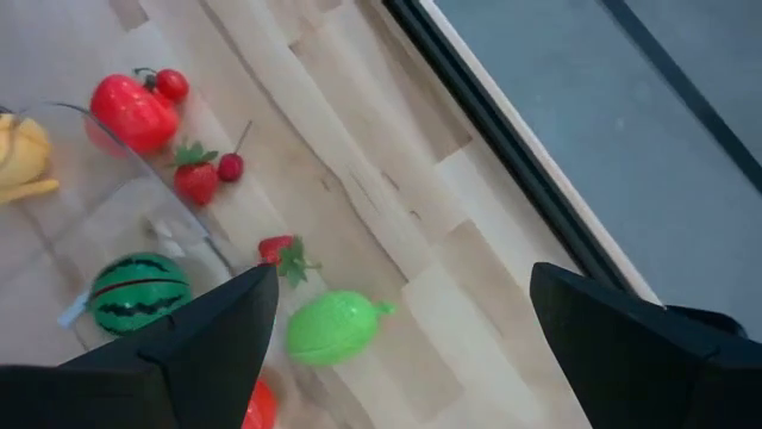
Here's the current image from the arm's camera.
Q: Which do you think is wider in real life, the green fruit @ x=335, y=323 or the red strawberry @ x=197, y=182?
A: The green fruit
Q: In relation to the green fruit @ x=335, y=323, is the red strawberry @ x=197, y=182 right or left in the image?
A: Left
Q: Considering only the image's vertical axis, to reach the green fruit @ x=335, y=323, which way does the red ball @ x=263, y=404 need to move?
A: Up
